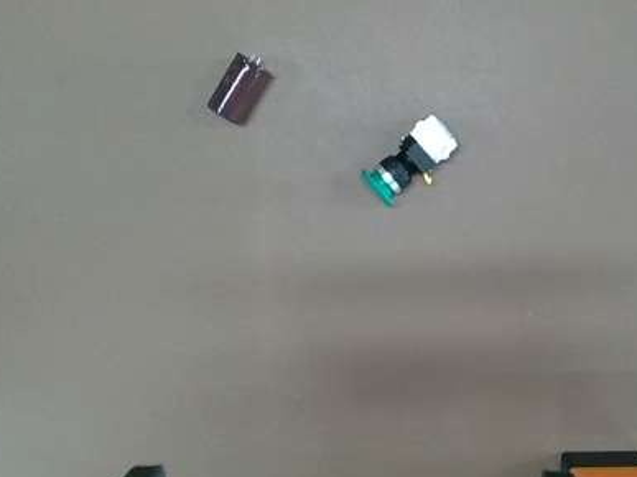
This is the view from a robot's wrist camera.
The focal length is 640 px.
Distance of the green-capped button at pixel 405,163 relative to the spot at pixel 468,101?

0.076 metres

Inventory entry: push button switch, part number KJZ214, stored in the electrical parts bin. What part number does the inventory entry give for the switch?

The part number given is KJZ214.

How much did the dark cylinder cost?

Can't tell from the photo.

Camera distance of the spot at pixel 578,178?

0.517 metres

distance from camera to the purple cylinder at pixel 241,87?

0.528 metres

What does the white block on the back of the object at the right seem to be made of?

It seems to be made of plastic.

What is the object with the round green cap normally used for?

Pressing to operate a machine or circuit.

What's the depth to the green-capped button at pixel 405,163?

0.516 metres

